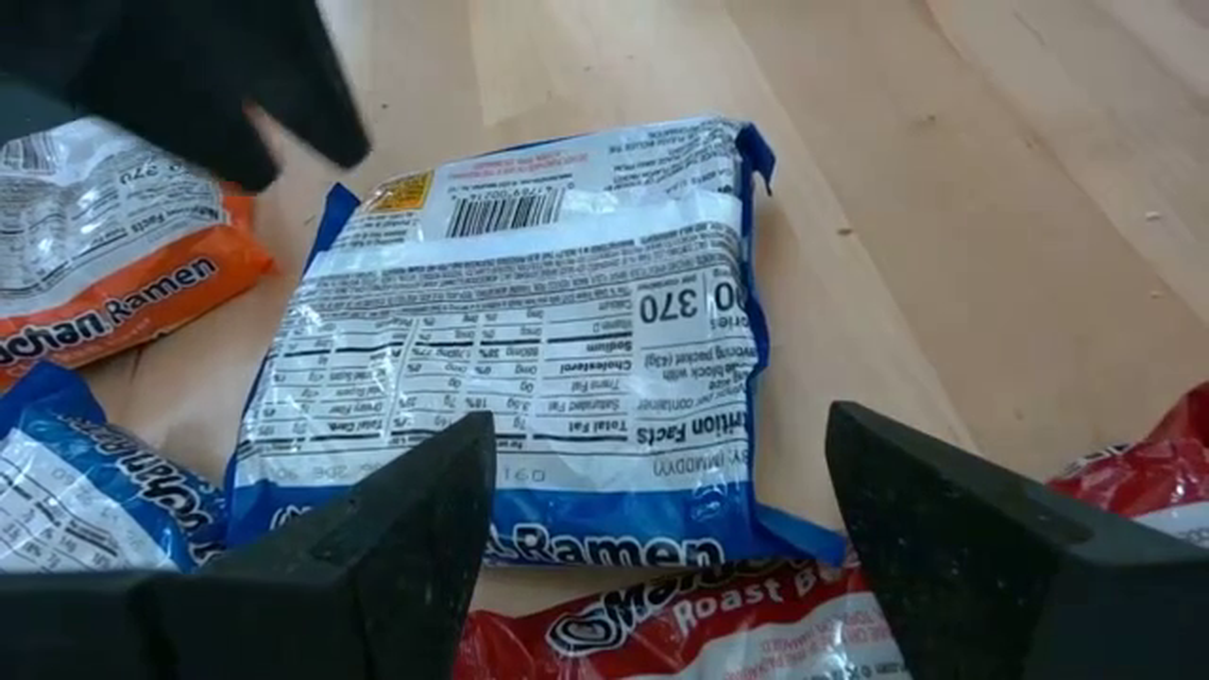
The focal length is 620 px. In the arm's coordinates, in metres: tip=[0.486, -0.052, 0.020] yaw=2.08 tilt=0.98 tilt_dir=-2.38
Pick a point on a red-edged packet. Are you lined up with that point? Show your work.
Red-edged packet: at (769, 620)
Going straight down, the gripper lands at: (691, 487)
Offset right in the image ≈ 0.012 m
Offset up in the image ≈ -0.026 m
Image right, in the arm's axes = (cos(yaw), sin(yaw)) = (cos(2.08), sin(2.08)) = (-0.487, 0.873)
Image up, in the arm's axes = (-sin(yaw), cos(yaw)) = (-0.873, -0.487)
Move = offset right × image right + offset up × image up = 0.012 × (-0.487, 0.873) + (-0.026) × (-0.873, -0.487) = (0.017, 0.023) m
Target = tip + move = (0.486, -0.052) + (0.017, 0.023) = (0.503, -0.029) m
Distance to move = √(0.017² + 0.023²) = 0.029 m
Lined up (within 0.02 m)? 0.029 ≥ 0.02, so no
